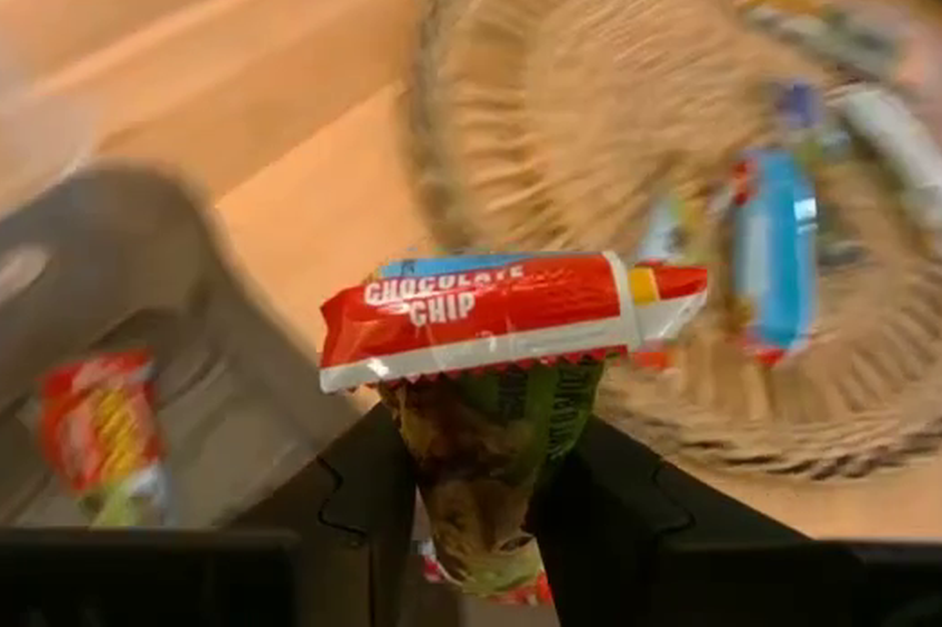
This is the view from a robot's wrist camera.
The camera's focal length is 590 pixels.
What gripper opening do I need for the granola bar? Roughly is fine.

1 cm

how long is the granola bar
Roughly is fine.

4 cm

